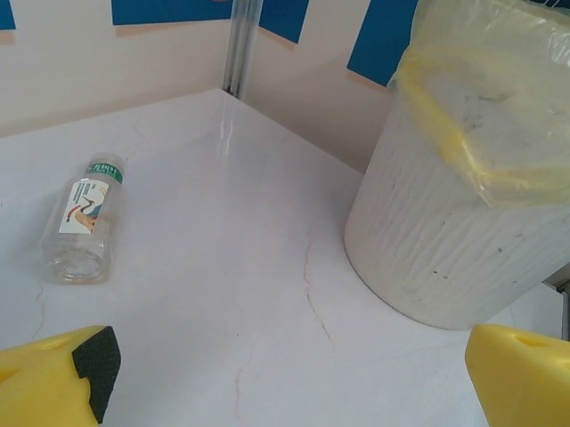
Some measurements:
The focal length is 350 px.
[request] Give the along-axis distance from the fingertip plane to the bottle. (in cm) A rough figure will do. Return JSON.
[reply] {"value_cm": 20}
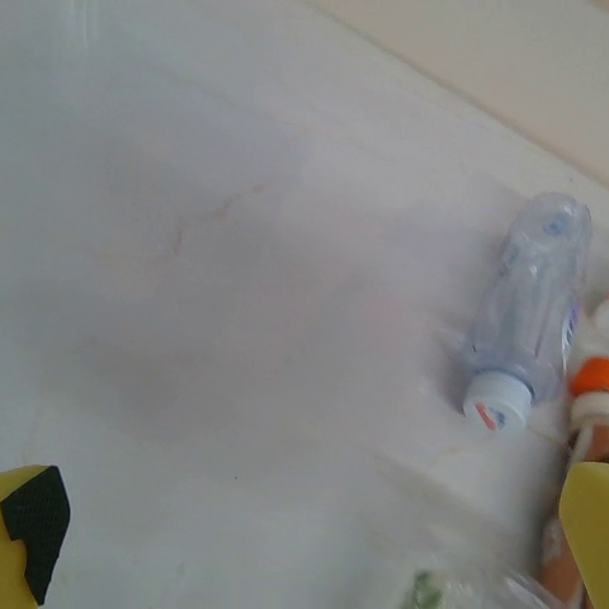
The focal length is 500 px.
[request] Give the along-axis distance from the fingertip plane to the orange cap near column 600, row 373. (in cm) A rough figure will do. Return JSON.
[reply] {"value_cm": 19}
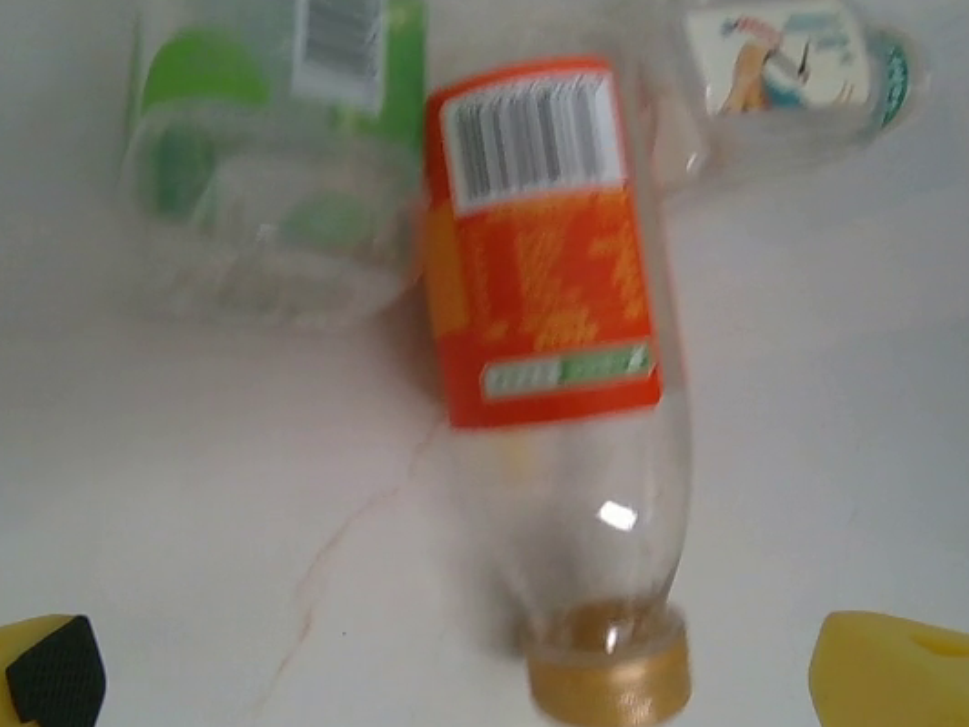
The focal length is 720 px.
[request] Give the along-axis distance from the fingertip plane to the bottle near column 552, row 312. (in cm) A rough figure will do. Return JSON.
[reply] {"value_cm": 7}
